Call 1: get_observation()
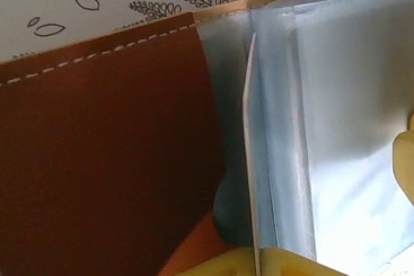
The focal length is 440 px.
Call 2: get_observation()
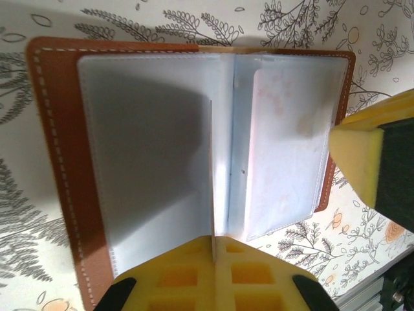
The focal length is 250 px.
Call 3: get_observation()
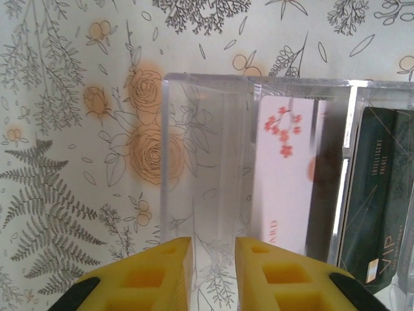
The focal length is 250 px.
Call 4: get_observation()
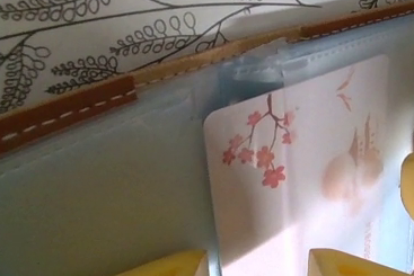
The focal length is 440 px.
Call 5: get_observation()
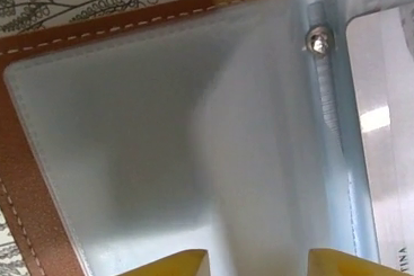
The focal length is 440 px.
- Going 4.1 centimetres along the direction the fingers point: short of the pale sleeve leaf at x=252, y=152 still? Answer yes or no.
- no
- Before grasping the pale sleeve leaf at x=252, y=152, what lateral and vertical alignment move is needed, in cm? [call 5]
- left by 0.1 centimetres, up by 1.6 centimetres
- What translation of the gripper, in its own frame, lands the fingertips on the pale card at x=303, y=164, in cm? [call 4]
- right by 1.1 centimetres, up by 1.4 centimetres, forward by 1.9 centimetres
